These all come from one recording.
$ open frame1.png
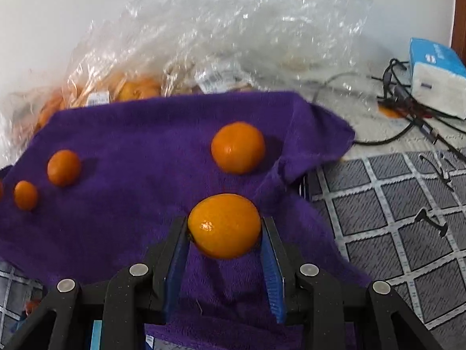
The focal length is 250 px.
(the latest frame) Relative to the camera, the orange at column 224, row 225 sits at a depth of 100 mm.
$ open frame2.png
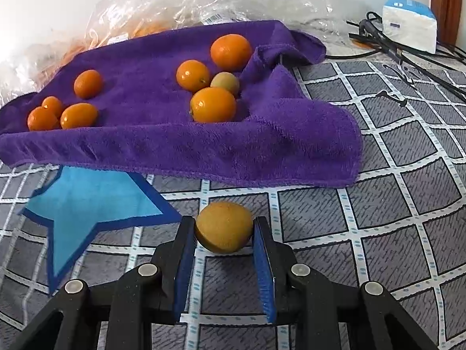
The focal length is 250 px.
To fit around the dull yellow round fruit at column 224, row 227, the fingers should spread 26 mm.
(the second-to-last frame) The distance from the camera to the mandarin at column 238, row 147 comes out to 180 mm.
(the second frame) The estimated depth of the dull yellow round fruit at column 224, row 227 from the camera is 108 mm.
